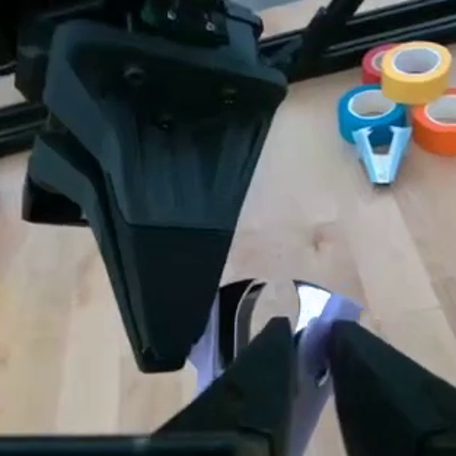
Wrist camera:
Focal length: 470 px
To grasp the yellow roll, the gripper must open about 55 millimeters.
